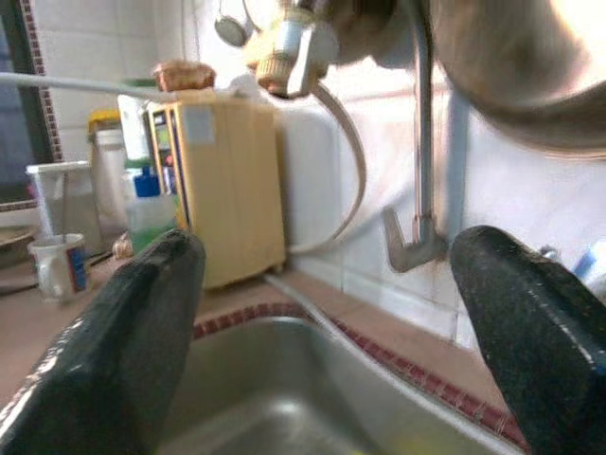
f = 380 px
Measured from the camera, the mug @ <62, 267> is 578 mm away.
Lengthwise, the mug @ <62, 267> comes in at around 109 mm.
